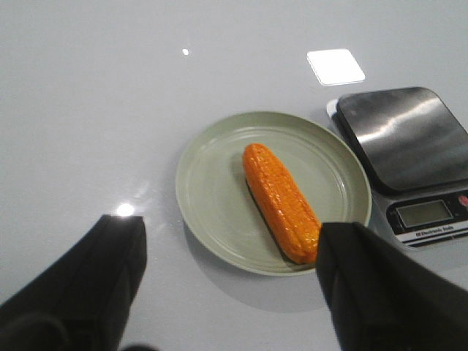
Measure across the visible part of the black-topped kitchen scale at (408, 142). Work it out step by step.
True span: about 18.9 cm
Opposite edges: (382, 90), (455, 239)
Span in pixels = sqrt((455 - 382)^2 + (239 - 90)^2) = 166 px
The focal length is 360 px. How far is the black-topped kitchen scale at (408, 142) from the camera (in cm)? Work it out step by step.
Depth = focal length * true span / span in pixels = 360 * 18.9 / 166 = 41.0 cm
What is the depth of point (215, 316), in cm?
30.8
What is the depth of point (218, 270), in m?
0.331
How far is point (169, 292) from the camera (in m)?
0.315
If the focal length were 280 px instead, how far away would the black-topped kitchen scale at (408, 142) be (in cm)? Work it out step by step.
Depth = focal length * true span / span in pixels = 280 * 18.9 / 166 = 31.9 cm
